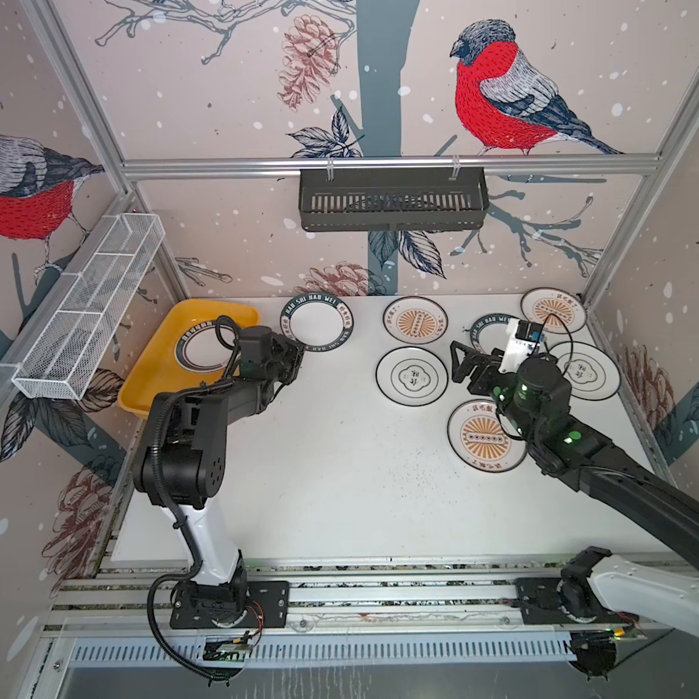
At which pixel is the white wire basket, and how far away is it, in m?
(70, 341), 0.735 m
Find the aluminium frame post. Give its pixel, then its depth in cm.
(145, 204), 101.2 cm
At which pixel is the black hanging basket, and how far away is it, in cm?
(359, 203), 107.2 cm
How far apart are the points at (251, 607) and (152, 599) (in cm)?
16.2
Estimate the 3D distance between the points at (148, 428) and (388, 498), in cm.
51.9
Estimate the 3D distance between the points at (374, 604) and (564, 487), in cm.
41.1
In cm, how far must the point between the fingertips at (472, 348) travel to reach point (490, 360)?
10.5
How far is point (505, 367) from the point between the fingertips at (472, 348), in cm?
10.7
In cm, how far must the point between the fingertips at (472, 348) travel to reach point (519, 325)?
12.5
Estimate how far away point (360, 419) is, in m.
0.99
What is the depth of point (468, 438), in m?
0.95
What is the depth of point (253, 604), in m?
0.74
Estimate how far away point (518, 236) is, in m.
1.12
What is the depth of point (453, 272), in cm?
121.1
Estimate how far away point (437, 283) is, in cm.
123.5
